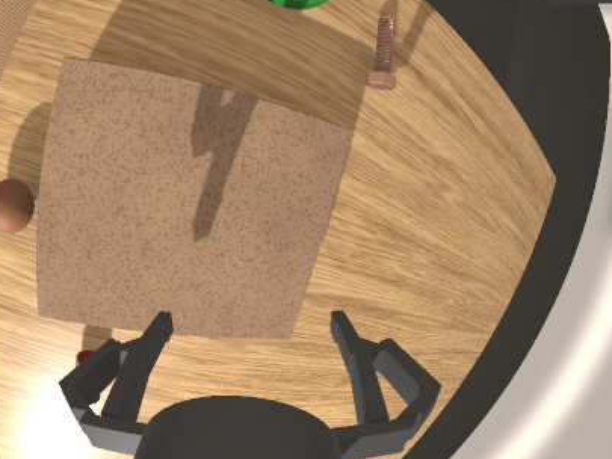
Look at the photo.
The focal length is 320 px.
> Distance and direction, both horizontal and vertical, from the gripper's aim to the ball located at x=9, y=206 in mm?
161 to the left; 74 up
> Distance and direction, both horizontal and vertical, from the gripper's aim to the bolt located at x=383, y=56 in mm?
113 to the right; 189 up
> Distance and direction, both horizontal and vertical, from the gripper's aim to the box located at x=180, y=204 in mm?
44 to the left; 66 up
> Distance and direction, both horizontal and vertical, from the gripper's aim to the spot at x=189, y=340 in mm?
62 to the left; 70 down
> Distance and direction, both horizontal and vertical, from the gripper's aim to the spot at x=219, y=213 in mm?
20 to the left; 59 up
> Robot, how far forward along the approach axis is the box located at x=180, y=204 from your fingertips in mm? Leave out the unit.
27
